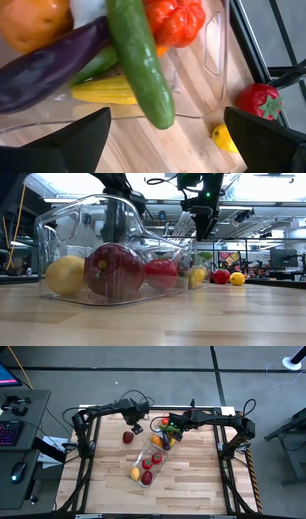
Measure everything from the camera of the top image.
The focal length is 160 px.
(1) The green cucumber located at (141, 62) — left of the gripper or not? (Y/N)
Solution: Y
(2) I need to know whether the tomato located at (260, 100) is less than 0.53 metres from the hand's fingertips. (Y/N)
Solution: Y
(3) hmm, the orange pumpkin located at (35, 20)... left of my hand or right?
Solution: left
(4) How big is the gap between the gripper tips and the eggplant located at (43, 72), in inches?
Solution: 5.0 inches
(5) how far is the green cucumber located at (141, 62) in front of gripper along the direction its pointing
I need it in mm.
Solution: 51 millimetres
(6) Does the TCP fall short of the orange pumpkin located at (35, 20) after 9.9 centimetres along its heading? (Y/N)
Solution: N
